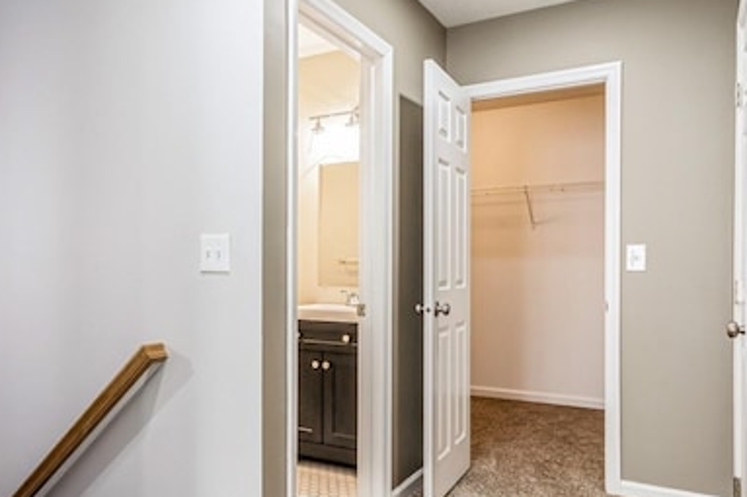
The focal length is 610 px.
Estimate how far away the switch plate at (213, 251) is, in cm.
208.8
